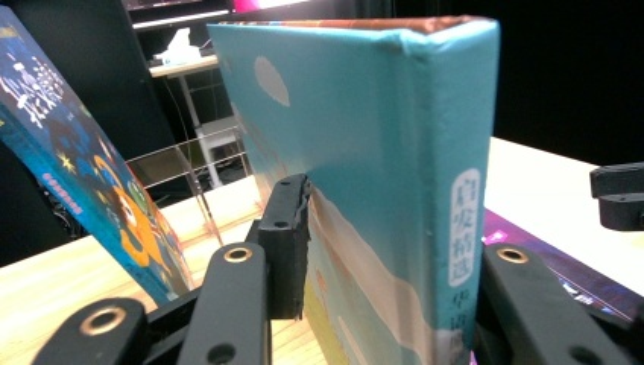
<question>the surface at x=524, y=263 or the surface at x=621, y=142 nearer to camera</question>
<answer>The surface at x=524, y=263</answer>
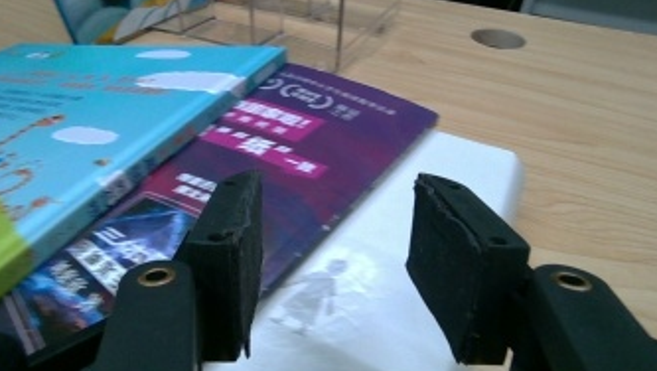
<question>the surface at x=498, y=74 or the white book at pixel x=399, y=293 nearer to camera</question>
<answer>The white book at pixel x=399, y=293</answer>
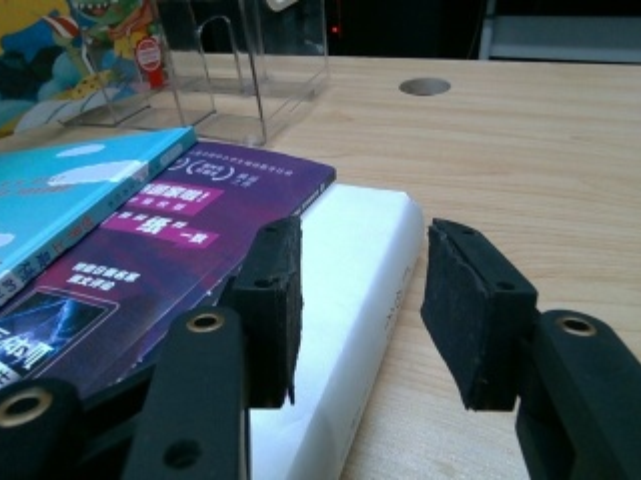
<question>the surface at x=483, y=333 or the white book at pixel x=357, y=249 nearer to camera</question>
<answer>The surface at x=483, y=333</answer>
